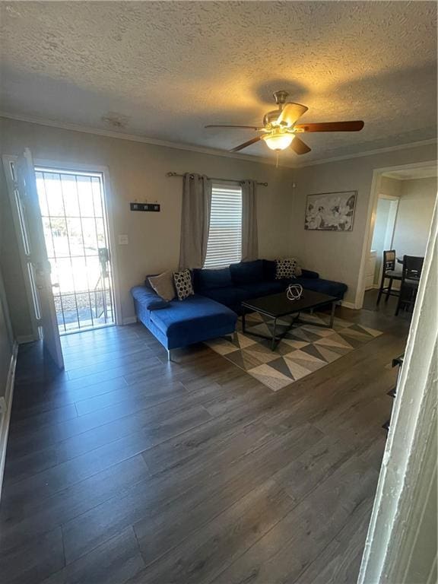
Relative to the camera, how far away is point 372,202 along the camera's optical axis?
14.6ft

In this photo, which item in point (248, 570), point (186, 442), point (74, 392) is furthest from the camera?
point (74, 392)

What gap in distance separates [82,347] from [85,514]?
2.19 m

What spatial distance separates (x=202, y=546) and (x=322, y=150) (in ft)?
16.6

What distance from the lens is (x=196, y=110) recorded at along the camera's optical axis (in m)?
2.78

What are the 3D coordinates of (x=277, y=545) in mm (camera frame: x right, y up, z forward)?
(299, -1287, 1354)

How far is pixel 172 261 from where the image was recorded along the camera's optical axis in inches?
173

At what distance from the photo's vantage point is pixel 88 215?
3975mm

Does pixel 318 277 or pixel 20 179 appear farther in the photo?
pixel 318 277

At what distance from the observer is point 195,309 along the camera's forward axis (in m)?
3.39

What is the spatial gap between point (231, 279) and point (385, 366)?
2.68 meters

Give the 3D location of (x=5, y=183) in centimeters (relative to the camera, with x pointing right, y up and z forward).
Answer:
(-243, 124, 304)

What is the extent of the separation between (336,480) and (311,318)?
2.92 metres

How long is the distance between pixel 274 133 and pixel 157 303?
2219 millimetres

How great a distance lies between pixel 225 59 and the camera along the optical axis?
1.87m

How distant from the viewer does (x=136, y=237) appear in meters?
3.96

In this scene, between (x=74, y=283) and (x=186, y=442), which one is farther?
(x=74, y=283)

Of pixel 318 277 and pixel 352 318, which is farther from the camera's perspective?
pixel 318 277

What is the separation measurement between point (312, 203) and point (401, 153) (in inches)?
63.4

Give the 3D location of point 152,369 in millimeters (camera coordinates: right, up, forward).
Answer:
(-718, -841, 2879)

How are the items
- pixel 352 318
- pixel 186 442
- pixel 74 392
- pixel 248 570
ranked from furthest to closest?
pixel 352 318, pixel 74 392, pixel 186 442, pixel 248 570

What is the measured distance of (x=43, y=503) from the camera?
1532 mm

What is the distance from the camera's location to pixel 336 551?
133 cm
